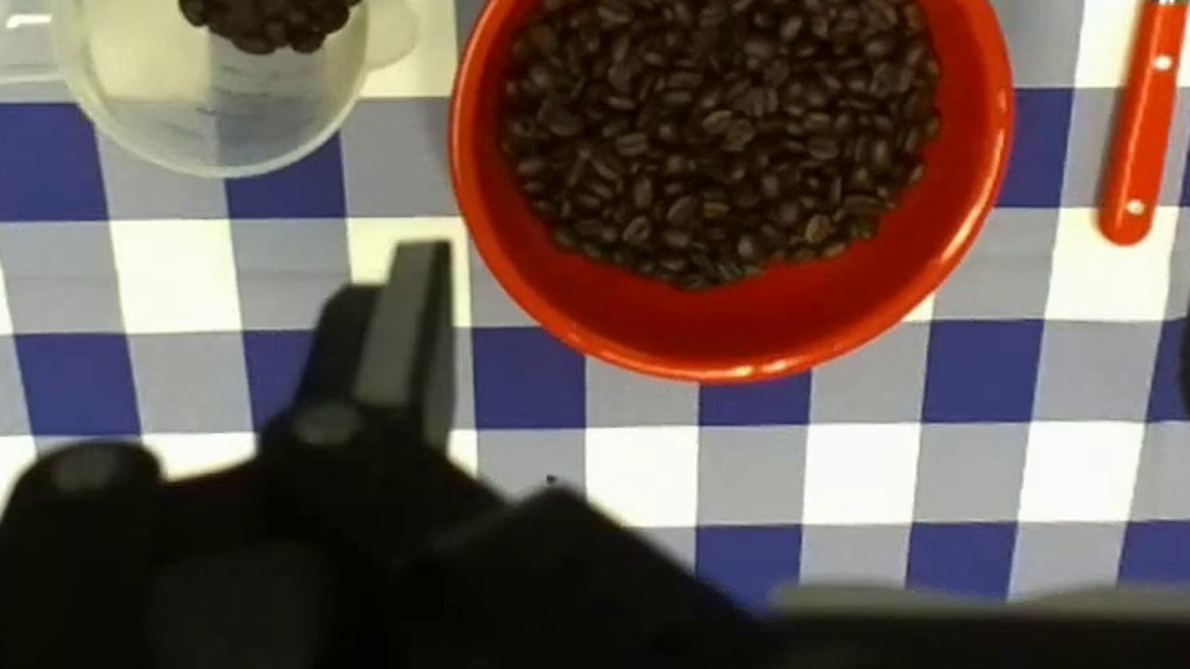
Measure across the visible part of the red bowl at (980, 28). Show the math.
True span ≈ 16.3 cm
Opposite edges: (448, 122), (1011, 122)
Apparent span = 1011 - 448 = 563 px
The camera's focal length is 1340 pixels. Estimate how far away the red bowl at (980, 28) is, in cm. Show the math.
Depth = focal length × true span / apparent span = 1340 × 16.3 / 563 = 38.8 cm
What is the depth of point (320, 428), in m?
0.11
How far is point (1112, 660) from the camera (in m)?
0.09
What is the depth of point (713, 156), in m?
0.43
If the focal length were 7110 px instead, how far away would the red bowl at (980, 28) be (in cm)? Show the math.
Depth = focal length × true span / apparent span = 7110 × 16.3 / 563 = 205.8 cm
